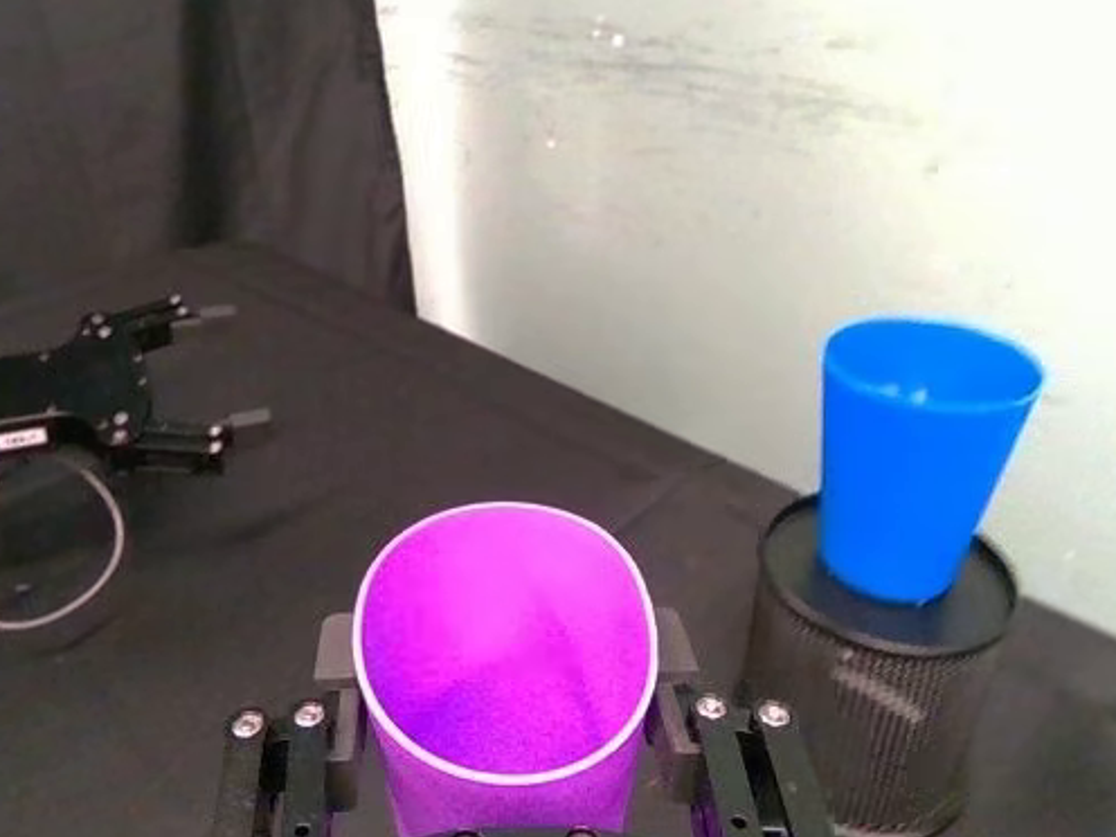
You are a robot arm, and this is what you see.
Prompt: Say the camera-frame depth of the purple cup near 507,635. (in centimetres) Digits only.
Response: 17.2

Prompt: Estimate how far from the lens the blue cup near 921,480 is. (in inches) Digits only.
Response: 10.5

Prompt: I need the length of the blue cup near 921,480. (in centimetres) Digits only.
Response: 9.5

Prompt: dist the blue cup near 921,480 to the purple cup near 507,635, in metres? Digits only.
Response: 0.164

